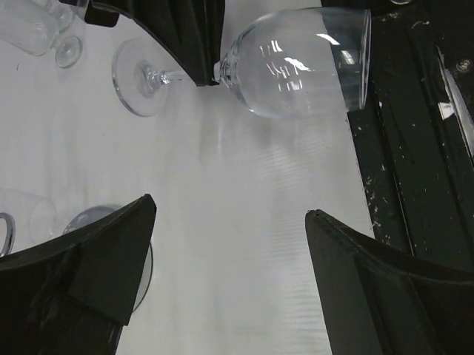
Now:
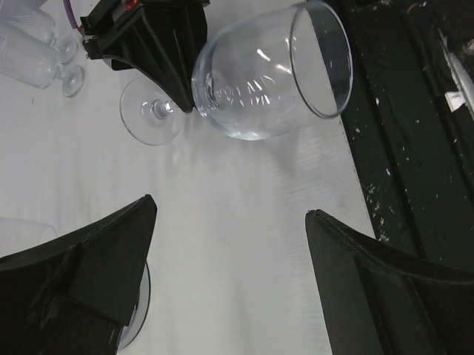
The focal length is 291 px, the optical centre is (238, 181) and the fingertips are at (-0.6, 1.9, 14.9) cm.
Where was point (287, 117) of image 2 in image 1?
[316, 105]
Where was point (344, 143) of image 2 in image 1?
[349, 138]
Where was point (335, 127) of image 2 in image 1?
[342, 124]
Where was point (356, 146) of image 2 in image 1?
[358, 142]
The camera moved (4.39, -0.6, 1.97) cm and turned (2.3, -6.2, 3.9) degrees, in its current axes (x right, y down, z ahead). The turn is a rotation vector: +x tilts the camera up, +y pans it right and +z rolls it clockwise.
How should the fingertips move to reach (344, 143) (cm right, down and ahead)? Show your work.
In image 1: (349, 138)
Lens distortion: small
With the camera's turn undone = (349, 138) rotated by (-2.3, 6.2, -3.9) degrees = (383, 139)
Disparity in x = 383 − 344 = 39 px
Pixels from centre = 383 − 238 = 145 px
Depth = (focal length × move right − pixels from centre × move ahead) ÷ disparity = (291 × 4.39 − 145 × 1.97) ÷ 39 = (1277.49 − 285.65) ÷ 39 = 991.84 ÷ 39 = 25.4 cm
Right of the camera = (x − centre x) × depth ÷ focal length = (344 − 238) × 25.4 ÷ 291 = 9.3 cm
Down from the camera = (y − centre y) × depth ÷ focal length = (143 − 181) × 25.4 ÷ 291 = -3.3 cm
From the fingertips = (right, down, depth) − fingertips = (9.3, -3.3, 25.4) − (-0.6, 1.9, 14.9) = (9.9, -5.2, 10.5) cm
Between the fingers? no
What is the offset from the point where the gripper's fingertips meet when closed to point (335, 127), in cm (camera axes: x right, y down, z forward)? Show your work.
In image 1: (342, 124)
Lens distortion: small
With the camera's turn undone = (342, 124) rotated by (-2.3, 6.2, -3.9) degrees = (374, 125)
Disparity in x = 374 − 335 = 39 px
Pixels from centre = 374 − 238 = 136 px
Depth = (focal length × move right − pixels from centre × move ahead) ÷ disparity = (291 × 4.39 − 136 × 1.97) ÷ 39 = (1277.49 − 267.92) ÷ 39 = 1009.57 ÷ 39 = 25.9 cm
Right of the camera = (x − centre x) × depth ÷ focal length = (335 − 238) × 25.9 ÷ 291 = 8.6 cm
Down from the camera = (y − centre y) × depth ÷ focal length = (127 − 181) × 25.9 ÷ 291 = -4.8 cm
From the fingertips = (right, down, depth) − fingertips = (8.6, -4.8, 25.9) − (-0.6, 1.9, 14.9) = (9.2, -6.7, 11.0) cm
Between the fingers? no
